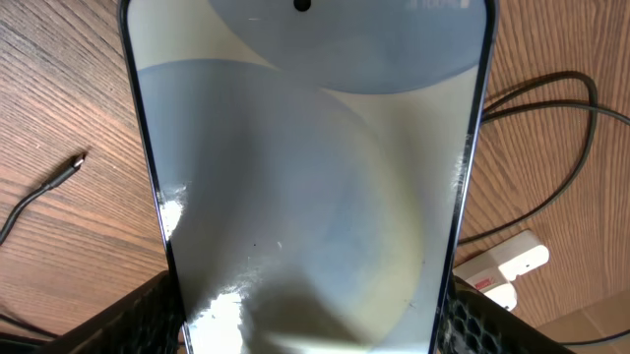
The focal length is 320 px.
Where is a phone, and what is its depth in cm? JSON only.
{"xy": [306, 177], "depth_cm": 7.3}
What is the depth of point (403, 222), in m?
0.076
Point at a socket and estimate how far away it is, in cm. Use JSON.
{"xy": [507, 265], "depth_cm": 38.0}
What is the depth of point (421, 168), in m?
0.071
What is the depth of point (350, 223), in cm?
7.6
